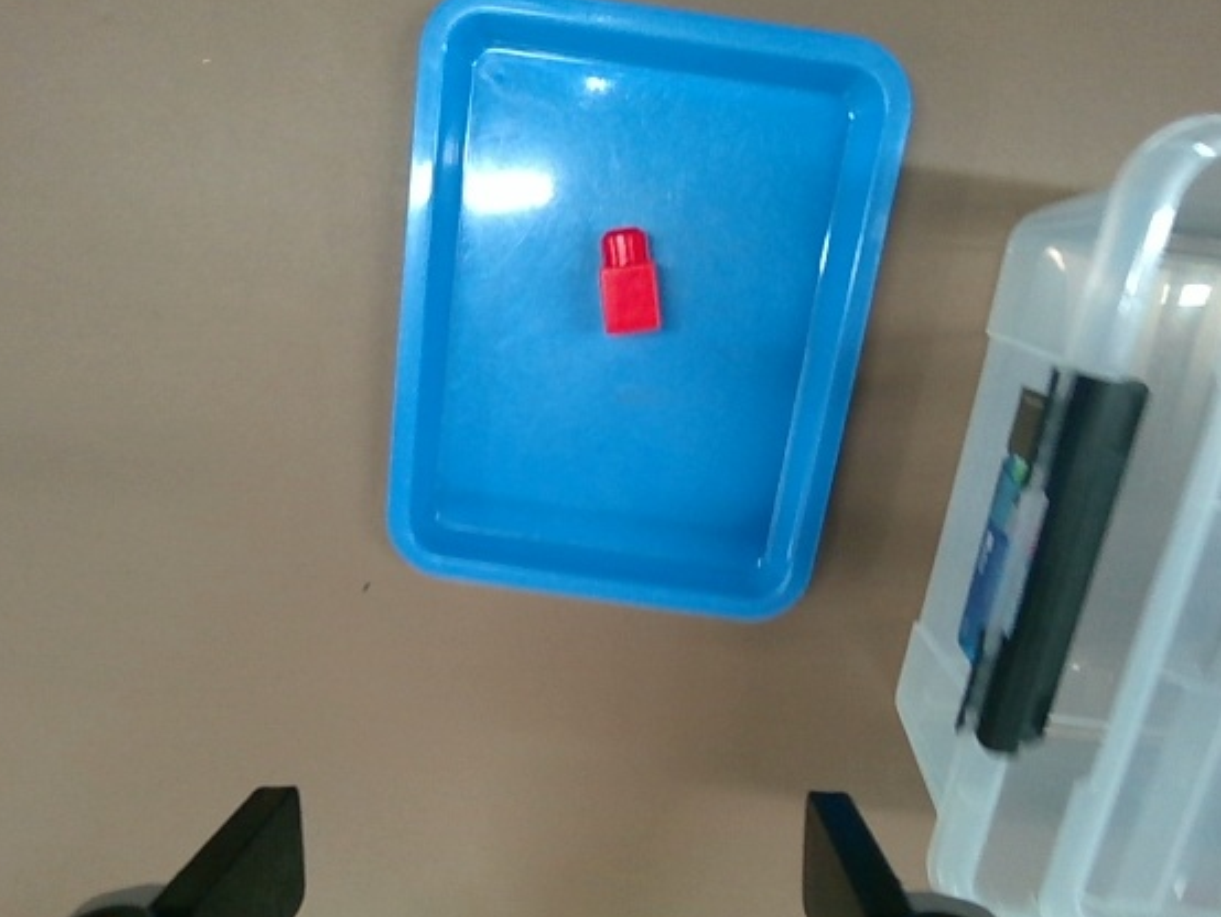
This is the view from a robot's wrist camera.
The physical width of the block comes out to 0.03 m.
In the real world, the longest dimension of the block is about 0.06 m.
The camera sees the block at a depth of 0.48 m.
